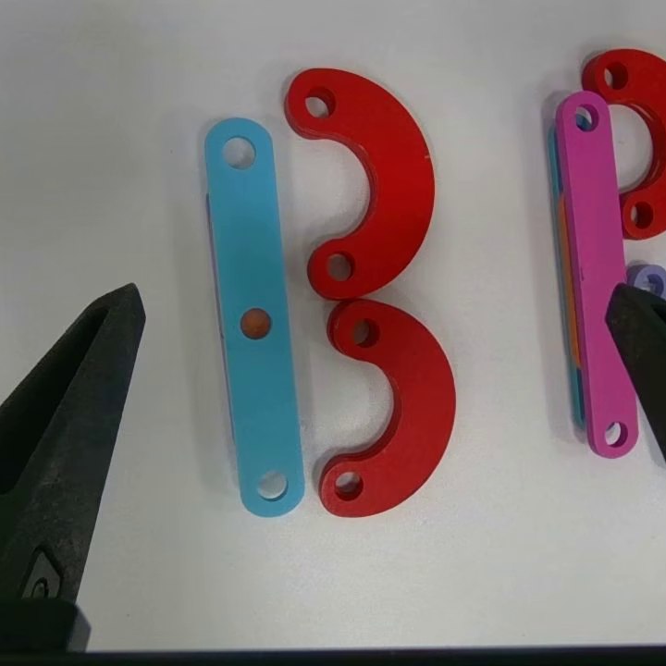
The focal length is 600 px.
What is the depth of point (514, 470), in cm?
21.9
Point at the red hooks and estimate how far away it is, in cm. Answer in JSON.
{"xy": [387, 185], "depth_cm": 19.2}
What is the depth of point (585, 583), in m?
0.229
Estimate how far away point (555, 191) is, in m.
0.216
